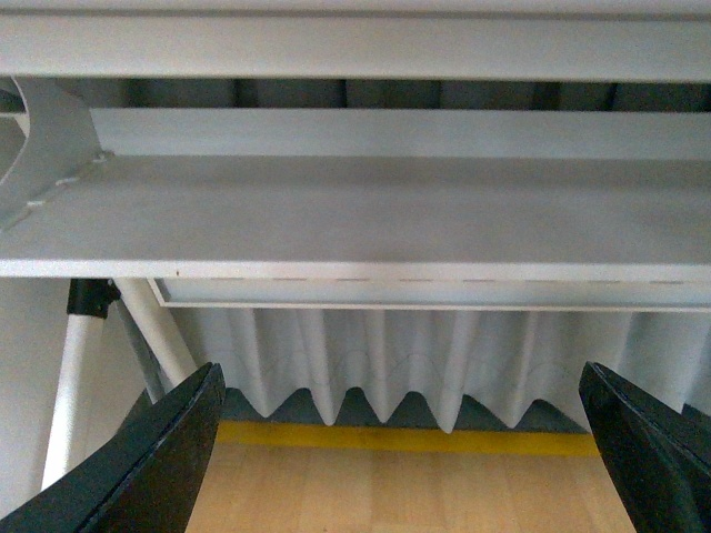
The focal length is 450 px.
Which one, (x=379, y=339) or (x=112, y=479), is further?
(x=379, y=339)

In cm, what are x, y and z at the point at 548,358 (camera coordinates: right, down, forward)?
(35.4, 15.6, 81.0)

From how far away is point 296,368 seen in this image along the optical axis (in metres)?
0.812

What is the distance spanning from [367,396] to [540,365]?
32.5 cm

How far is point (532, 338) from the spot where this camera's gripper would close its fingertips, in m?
0.737

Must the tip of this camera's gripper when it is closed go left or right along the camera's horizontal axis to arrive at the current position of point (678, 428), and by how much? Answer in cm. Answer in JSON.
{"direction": "right", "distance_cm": 4.6}

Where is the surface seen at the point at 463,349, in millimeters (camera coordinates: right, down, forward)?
(193, 135, 787)

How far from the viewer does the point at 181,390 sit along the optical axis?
8.6cm

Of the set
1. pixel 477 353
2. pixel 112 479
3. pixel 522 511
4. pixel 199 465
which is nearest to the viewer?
pixel 112 479

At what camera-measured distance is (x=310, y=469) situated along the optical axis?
30.51 inches

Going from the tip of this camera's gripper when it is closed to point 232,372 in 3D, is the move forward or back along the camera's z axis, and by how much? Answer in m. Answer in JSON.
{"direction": "forward", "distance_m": 0.705}

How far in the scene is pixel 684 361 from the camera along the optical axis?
695 millimetres

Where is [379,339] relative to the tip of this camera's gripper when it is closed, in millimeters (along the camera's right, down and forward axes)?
(34, 96, 687)

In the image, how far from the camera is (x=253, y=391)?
2.538ft

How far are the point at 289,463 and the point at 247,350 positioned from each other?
8.43 inches

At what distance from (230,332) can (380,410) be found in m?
0.316

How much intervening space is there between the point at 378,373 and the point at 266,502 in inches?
11.18

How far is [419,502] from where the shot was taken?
0.730 metres

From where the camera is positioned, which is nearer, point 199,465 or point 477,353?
point 199,465

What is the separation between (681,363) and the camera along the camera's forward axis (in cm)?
69.8

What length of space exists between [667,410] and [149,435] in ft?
0.296

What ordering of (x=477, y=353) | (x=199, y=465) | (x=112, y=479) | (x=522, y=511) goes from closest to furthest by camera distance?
(x=112, y=479) → (x=199, y=465) → (x=522, y=511) → (x=477, y=353)

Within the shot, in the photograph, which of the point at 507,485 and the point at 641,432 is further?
the point at 507,485

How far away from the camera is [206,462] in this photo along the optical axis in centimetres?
9.0

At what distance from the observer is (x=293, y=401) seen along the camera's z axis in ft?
2.838

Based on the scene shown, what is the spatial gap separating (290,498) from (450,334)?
0.391 m

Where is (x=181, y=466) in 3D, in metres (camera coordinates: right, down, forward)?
(-0.032, 0.036, 0.081)
